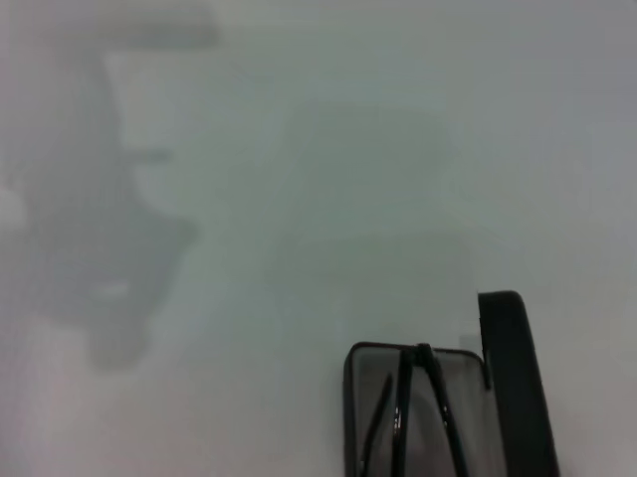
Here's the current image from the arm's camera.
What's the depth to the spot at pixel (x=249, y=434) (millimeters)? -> Its depth is about 248 mm.
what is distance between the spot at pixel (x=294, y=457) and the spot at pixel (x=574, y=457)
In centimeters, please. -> ~12.8 cm
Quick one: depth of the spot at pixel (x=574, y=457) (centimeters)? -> Its depth is about 27.3 cm.
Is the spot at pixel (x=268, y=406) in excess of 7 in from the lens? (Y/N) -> Y
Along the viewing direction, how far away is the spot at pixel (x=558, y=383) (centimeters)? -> 28.5 cm or so.
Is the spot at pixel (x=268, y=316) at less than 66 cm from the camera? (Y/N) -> Y
